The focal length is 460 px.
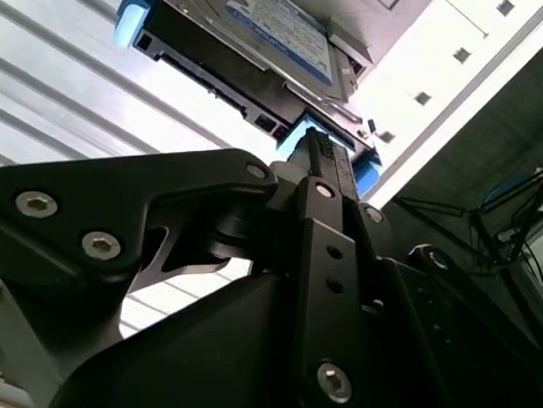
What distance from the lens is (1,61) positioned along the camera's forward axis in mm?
331

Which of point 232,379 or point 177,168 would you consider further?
point 177,168

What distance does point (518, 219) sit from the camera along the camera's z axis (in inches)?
50.55

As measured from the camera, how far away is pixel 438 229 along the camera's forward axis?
1.199 meters

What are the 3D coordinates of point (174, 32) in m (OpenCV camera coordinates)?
(-0.035, -0.062, 0.164)

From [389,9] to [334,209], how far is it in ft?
0.712

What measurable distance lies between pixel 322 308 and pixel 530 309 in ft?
3.784

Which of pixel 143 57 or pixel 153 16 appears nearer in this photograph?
pixel 153 16

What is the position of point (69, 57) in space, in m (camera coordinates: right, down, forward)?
(-0.145, -0.106, 0.327)

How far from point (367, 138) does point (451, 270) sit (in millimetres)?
89

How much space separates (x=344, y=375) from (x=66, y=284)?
4.6cm

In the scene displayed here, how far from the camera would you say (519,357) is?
3.56 inches

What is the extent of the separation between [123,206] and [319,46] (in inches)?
7.35

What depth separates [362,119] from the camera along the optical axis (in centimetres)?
19.9

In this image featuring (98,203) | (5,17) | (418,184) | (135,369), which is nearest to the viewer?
(135,369)

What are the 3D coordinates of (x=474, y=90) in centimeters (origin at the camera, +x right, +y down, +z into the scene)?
(15.0, -8.3, 32.7)

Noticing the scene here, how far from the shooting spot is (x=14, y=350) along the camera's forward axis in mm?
78

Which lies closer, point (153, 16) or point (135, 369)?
point (135, 369)

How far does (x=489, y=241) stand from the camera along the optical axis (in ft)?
3.877

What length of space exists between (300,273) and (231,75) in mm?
107

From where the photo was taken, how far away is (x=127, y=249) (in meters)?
0.079

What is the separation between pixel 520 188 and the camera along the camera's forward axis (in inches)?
49.11

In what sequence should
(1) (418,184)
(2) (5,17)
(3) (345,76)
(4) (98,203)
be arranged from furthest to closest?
(1) (418,184), (2) (5,17), (3) (345,76), (4) (98,203)
